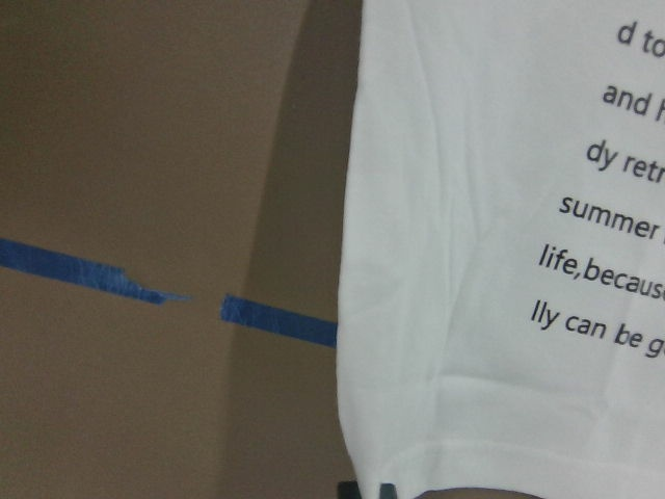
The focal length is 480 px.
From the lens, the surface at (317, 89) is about 17.7 cm away.
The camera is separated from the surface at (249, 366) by 19.1 cm.
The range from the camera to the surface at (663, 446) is 21.5 cm.
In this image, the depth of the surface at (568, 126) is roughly 18.7 cm.
